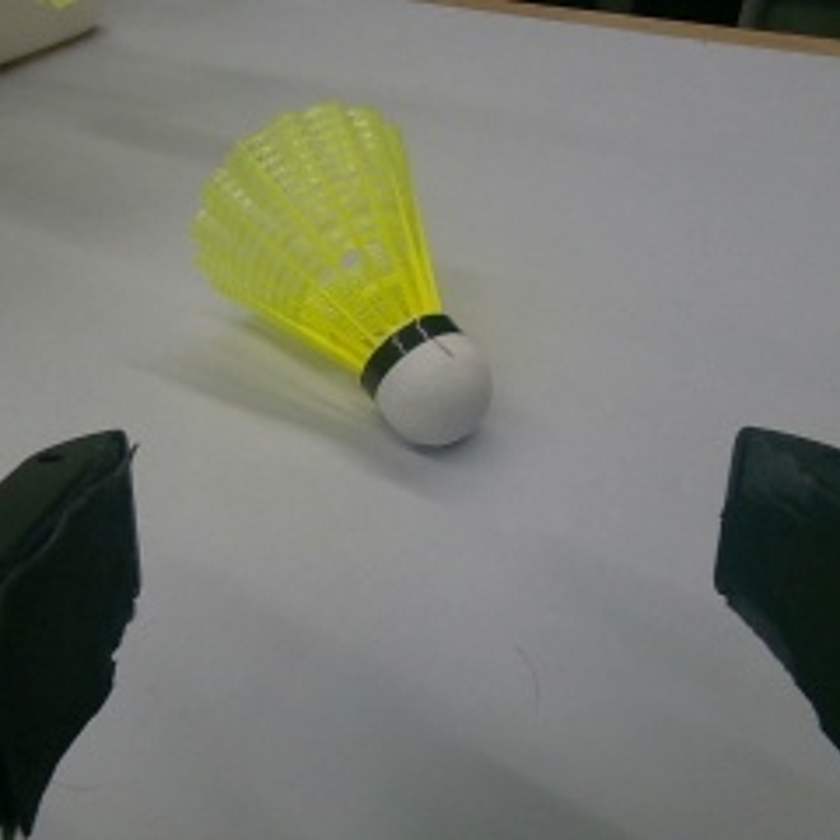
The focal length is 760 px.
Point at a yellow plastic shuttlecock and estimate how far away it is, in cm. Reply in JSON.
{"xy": [309, 236], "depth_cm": 17.7}
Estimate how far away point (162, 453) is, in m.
0.183
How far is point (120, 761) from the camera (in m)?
0.129
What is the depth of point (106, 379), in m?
0.204
